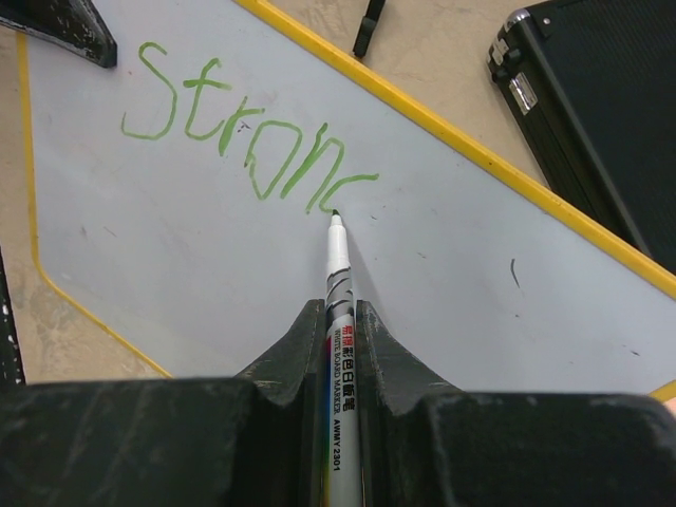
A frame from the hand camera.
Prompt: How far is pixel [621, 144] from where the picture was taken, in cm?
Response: 34 cm

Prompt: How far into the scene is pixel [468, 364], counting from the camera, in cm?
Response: 20 cm

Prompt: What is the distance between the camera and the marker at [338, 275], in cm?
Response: 16 cm

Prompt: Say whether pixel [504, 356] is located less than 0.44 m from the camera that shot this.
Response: yes

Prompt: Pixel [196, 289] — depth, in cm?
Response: 25 cm

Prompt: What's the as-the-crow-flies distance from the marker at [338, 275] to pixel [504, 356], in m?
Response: 0.09 m

